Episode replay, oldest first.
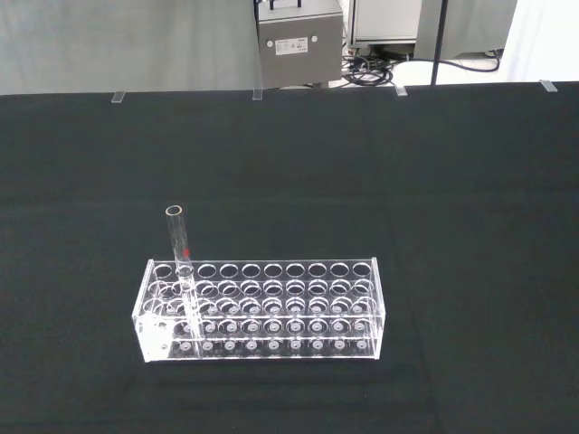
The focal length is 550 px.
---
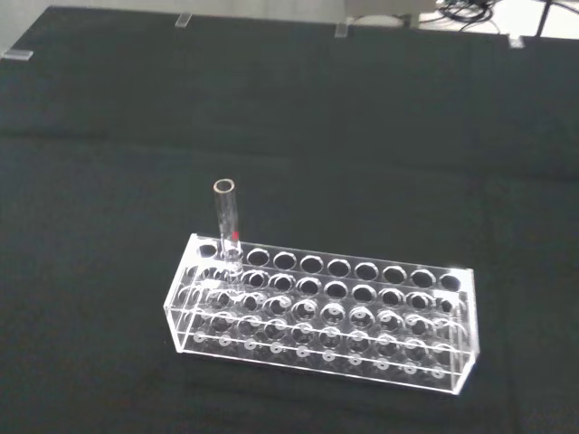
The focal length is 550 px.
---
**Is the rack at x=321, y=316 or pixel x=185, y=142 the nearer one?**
the rack at x=321, y=316

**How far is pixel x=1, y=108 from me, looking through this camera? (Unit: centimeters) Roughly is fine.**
75cm

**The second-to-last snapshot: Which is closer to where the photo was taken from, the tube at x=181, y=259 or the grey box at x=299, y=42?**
the tube

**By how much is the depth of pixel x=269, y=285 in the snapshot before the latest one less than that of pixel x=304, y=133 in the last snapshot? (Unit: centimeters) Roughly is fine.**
10cm

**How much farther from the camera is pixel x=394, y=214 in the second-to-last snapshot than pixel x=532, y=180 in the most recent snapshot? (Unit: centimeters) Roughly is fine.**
12cm

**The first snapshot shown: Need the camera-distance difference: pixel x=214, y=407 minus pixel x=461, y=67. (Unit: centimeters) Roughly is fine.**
-183cm

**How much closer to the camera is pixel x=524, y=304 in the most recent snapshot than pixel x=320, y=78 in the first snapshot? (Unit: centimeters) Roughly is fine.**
165cm

